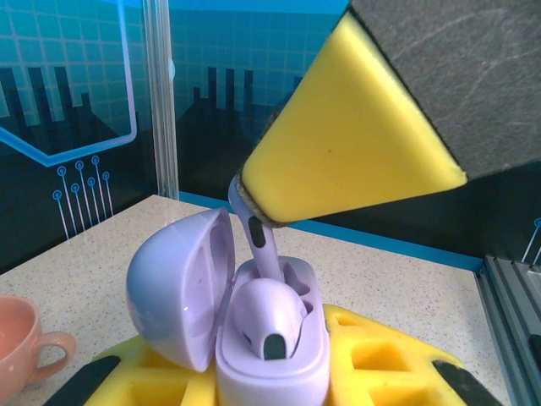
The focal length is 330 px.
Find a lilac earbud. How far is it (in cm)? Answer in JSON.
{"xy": [269, 310], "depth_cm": 6.3}
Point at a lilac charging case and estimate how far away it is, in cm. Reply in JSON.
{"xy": [183, 287], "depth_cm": 6.2}
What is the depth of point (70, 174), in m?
0.60
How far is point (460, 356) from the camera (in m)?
0.41
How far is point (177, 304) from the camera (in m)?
0.06
